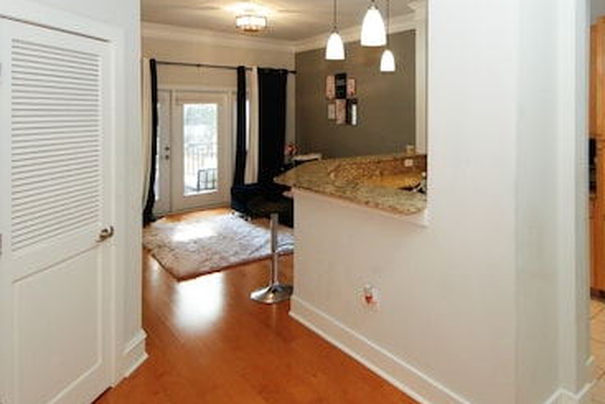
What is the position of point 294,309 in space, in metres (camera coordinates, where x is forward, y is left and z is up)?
(3.53, 0.03, -0.82)

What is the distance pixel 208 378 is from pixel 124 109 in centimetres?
162

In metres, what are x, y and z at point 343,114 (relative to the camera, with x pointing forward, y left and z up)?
(6.81, -0.68, 1.36)

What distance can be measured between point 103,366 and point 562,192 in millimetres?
2589

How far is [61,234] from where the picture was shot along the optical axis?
232 centimetres

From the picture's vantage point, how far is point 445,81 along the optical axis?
2036 mm

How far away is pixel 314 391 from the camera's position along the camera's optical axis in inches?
101

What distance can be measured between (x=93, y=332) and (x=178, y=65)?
5.27 metres

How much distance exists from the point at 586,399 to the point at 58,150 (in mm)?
2846

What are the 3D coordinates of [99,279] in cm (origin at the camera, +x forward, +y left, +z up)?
(259, 105, -40)

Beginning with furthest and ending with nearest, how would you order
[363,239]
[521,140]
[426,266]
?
[363,239] → [426,266] → [521,140]

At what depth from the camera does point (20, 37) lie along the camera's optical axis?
6.60 feet

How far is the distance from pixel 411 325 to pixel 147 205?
5262 mm

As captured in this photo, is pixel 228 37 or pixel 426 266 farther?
pixel 228 37

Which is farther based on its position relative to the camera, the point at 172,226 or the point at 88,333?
the point at 172,226

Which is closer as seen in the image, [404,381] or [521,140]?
[521,140]

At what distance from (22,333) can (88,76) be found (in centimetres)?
122

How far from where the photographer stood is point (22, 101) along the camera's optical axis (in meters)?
2.06

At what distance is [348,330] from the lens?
9.62 feet

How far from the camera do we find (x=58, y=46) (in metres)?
2.19

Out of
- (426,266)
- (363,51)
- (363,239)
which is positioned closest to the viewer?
(426,266)

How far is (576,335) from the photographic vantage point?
205 centimetres

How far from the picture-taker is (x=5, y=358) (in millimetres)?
2081
